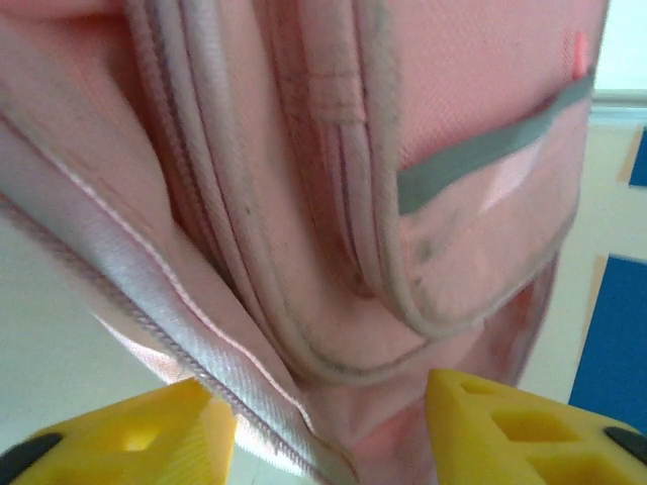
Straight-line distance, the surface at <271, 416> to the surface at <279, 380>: 0.7cm.
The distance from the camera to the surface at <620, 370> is 53.4cm.
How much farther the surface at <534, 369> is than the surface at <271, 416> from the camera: 50.3cm.
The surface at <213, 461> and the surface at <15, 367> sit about 5.6cm from each other.
